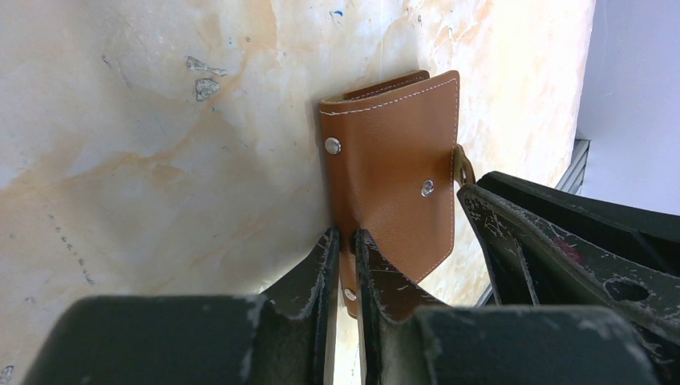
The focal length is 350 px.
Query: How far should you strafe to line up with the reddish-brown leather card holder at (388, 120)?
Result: 1.7 cm to the right
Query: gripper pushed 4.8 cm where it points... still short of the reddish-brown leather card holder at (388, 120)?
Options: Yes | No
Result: No
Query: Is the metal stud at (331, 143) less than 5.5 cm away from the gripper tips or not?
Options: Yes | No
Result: Yes
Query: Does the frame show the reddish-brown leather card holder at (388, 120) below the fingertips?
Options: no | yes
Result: no
